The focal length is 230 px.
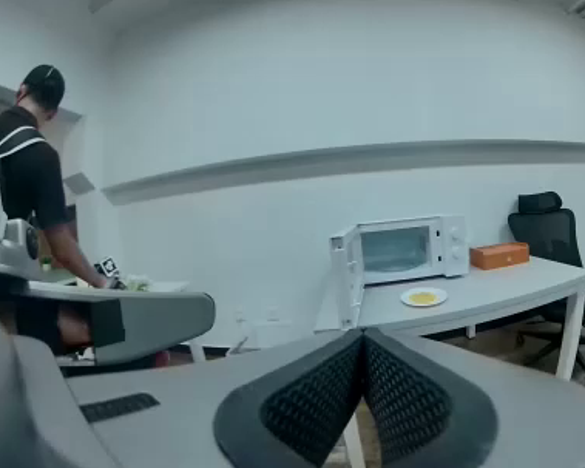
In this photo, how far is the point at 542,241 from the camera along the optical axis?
988 mm

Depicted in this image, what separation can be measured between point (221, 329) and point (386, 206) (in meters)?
1.606

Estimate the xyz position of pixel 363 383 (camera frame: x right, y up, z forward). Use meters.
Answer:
(0.029, -0.072, 0.099)

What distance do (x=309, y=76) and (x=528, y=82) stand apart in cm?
173.5

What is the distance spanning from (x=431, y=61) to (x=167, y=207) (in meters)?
2.323

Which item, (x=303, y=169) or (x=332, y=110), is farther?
(x=303, y=169)

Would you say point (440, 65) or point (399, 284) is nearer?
point (399, 284)

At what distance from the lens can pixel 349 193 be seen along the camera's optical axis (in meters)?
1.540

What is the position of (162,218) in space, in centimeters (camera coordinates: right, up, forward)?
(-108.3, 11.0, 194.8)

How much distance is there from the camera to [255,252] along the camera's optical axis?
5.742ft

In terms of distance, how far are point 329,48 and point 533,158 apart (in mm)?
1823

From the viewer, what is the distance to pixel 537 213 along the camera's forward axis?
1039 millimetres

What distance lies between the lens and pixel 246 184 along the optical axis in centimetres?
173.0

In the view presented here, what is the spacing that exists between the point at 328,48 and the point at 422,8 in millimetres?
871

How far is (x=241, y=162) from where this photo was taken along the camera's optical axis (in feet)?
5.455

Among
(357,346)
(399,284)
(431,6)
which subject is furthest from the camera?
(431,6)

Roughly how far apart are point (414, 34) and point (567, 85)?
147.2 cm

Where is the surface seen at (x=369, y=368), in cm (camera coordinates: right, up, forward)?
(3.2, -6.2, 9.6)

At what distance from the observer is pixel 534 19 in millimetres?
810

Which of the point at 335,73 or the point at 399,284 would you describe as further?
the point at 335,73

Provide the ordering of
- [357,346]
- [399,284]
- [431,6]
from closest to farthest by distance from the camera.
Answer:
[357,346]
[399,284]
[431,6]

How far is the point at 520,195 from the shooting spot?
1158 millimetres

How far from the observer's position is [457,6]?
1044mm
